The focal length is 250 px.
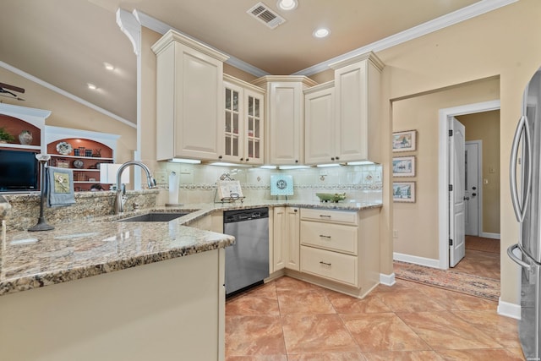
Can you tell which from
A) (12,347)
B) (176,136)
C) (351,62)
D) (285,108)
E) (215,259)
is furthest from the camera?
(285,108)

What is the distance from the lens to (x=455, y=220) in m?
3.37

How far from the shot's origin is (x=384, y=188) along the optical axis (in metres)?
2.84

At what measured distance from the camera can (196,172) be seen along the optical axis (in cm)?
283

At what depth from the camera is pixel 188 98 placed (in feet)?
7.93

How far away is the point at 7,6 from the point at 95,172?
2.52m

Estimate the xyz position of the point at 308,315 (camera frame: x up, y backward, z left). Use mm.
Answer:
(-1156, -2133, -329)

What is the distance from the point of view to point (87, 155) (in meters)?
4.48

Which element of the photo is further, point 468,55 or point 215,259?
point 468,55

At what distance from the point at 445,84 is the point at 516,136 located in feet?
3.79

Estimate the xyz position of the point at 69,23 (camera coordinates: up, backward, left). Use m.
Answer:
(1.69, -2.67, 2.15)

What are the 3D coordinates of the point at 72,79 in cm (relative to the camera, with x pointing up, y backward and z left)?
(158, -389, 309)

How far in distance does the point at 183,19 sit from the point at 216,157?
138 cm

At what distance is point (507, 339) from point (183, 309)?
2.31m

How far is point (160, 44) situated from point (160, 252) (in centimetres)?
238

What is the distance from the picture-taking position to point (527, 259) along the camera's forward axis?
4.99 feet

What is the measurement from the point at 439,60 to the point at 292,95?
5.17 feet

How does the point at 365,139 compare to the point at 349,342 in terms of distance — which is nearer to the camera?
the point at 349,342

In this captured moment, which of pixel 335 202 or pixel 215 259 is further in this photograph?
pixel 335 202

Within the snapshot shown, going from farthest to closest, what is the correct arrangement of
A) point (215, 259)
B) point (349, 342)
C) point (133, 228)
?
point (349, 342) > point (133, 228) > point (215, 259)

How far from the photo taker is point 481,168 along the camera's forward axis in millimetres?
5176

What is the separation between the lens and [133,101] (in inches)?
159

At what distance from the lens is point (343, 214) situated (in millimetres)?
2512
